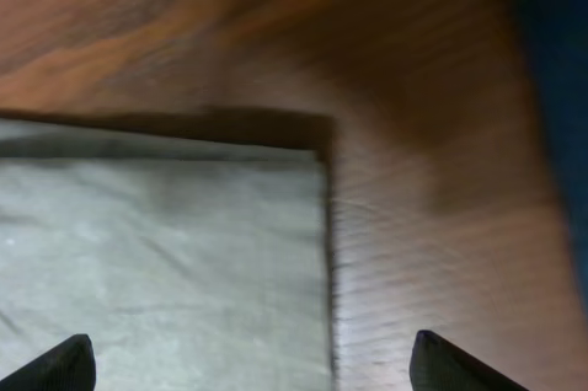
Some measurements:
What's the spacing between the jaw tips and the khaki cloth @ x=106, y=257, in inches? Roughly 3 in.
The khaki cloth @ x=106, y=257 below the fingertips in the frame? No.
